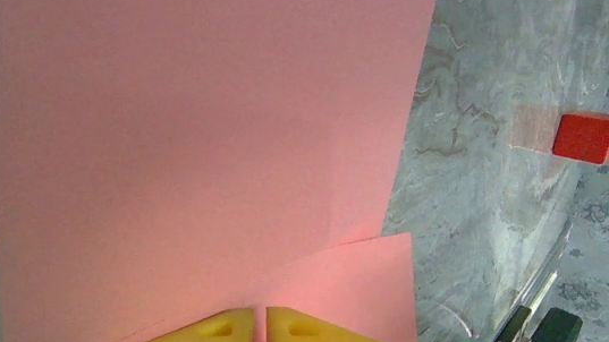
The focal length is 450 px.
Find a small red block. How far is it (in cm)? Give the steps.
Pixel: (582, 136)
Edges: (580, 114), (580, 160)
Span in the image = 160 - 114 = 46 px
Actual span ≈ 3.1 cm
Distance from the camera = focal length * actual span / span in the image = 450 * 3.1 / 46 = 30.3 cm
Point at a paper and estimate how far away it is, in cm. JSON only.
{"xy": [202, 56], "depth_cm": 6.7}
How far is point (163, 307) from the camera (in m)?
0.075
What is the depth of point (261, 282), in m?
0.094
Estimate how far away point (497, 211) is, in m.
0.240
